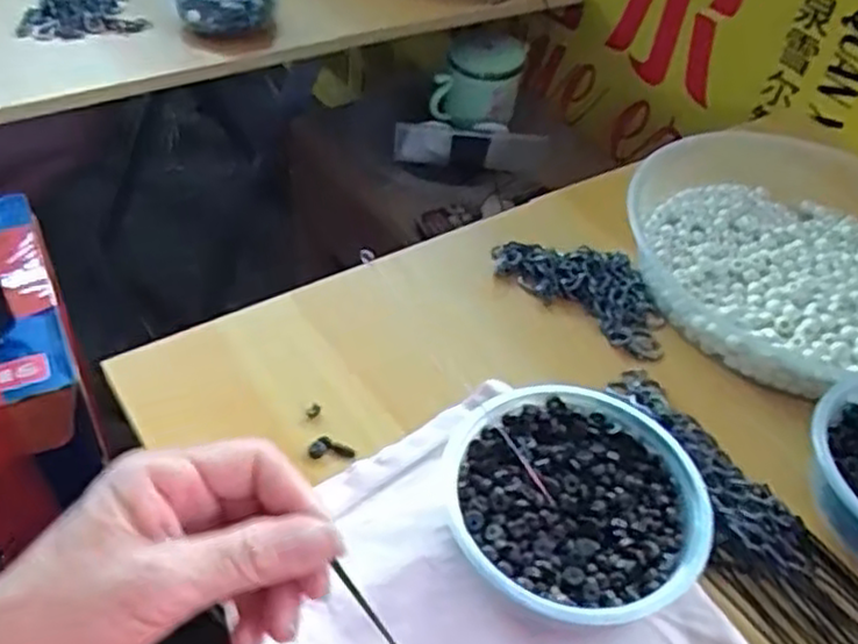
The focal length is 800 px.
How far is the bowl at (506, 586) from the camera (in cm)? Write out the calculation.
Opposite edges: (445, 504), (712, 506)
Physical span ≈ 11.7 cm
Span in the image = √((712 - 445)² + (506 - 504)²) = 267 px
Distance = focal length × physical span / span in the image = 800 × 11.7 / 267 = 35.1 cm
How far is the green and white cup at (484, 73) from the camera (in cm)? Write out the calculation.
Opposite edges: (489, 30), (464, 129)
Physical span ≈ 11.0 cm
Span in the image = √((489 - 464)² + (129 - 30)²) = 102 px
Distance = focal length × physical span / span in the image = 800 × 11.0 / 102 = 86.3 cm
